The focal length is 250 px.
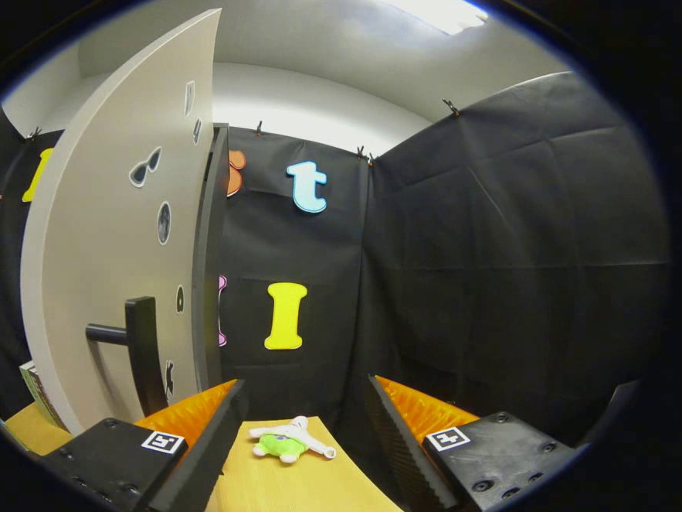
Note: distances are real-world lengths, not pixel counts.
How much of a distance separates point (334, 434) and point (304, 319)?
0.812 meters

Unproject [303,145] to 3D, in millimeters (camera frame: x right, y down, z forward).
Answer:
(-156, -578, 1037)

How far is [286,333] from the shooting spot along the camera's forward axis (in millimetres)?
930

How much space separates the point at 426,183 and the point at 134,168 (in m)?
0.885

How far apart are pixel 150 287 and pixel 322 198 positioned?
3.133ft

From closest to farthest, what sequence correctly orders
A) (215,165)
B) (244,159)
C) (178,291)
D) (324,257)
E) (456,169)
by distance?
(178,291)
(215,165)
(456,169)
(244,159)
(324,257)

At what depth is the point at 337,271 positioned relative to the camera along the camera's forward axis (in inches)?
41.94

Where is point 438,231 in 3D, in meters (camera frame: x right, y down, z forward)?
(0.324, -0.093, 0.778)

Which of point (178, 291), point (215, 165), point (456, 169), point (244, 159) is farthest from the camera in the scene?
point (244, 159)

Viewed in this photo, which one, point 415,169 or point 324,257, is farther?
point 324,257

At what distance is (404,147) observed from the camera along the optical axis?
0.952 m

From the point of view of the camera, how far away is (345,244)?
43.20 inches

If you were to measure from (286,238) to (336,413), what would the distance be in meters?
1.008

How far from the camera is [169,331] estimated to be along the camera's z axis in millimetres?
205

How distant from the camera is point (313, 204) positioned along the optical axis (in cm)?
102.7

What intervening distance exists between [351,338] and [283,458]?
701 mm

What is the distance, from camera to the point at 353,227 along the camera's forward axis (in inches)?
44.29

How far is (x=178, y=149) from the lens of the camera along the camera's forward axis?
19.0 cm

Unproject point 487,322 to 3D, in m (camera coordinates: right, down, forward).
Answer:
(0.405, 0.193, 0.568)

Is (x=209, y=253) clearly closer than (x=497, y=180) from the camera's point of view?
Yes

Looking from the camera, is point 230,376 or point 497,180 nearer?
point 497,180

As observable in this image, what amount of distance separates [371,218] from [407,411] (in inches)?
41.61

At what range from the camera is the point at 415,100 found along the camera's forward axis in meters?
1.518
